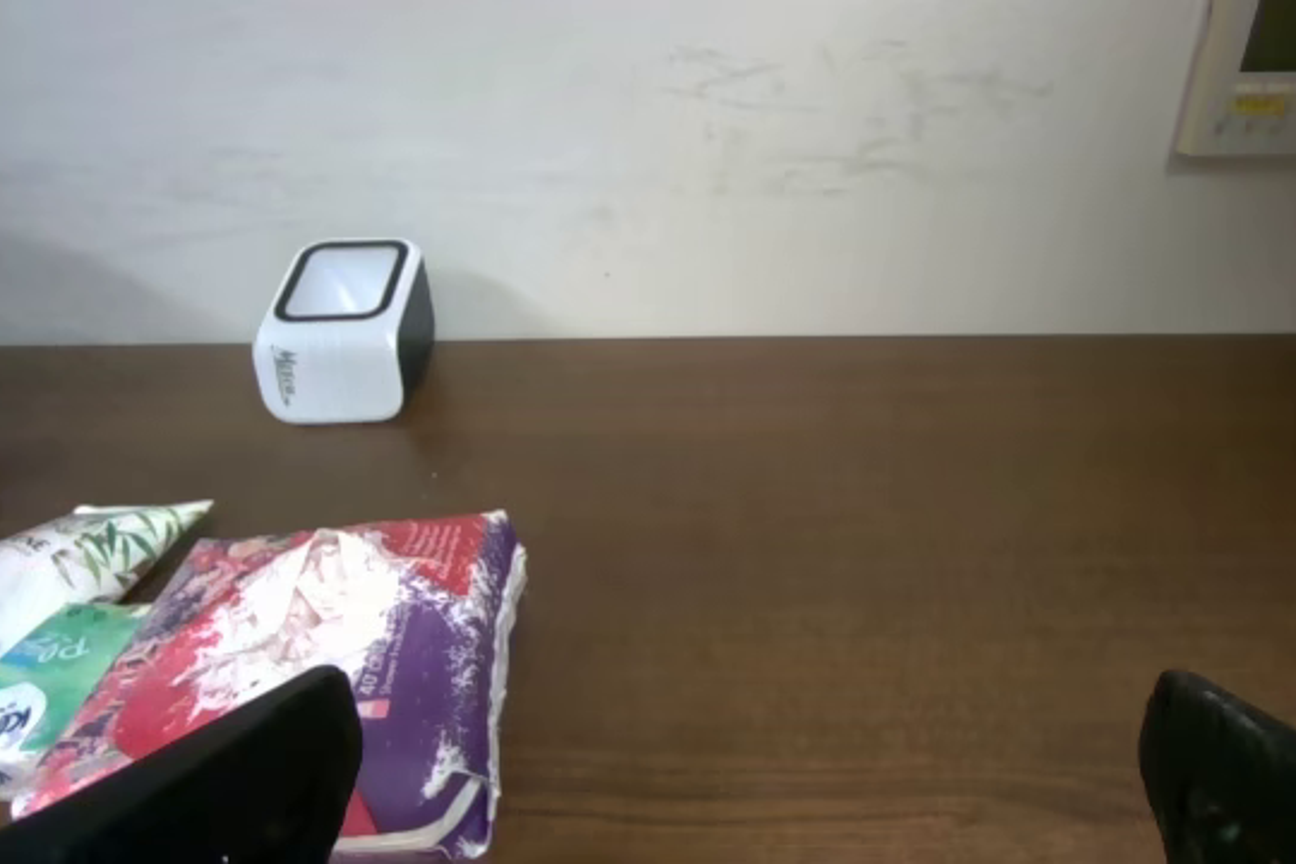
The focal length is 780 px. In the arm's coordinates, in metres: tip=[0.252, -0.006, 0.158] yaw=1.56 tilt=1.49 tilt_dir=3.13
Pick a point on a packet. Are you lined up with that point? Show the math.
Packet: pixel (70, 562)
Going straight down, the gripper lands: below the image
Error right in the image: about -0.274 m
Error up in the image: about 0.179 m
Image right, in the arm's axes = (cos(yaw), sin(yaw)) = (cos(1.56), sin(1.56)) = (0.011, 1.000)
Image up, in the arm's axes = (-sin(yaw), cos(yaw)) = (-1.000, 0.011)
Move = error right * image right + error up * image up = -0.274 * (0.011, 1.000) + 0.179 * (-1.000, 0.011) = (-0.182, -0.272) m
Target = tip + move = (0.252, -0.006) + (-0.182, -0.272) = (0.070, -0.278) m
Length of the move = sqrt((-0.182)^2 + (-0.272)^2) = 0.327 m
Lined up (within 0.02 m)? 0.327 >= 0.02, so no
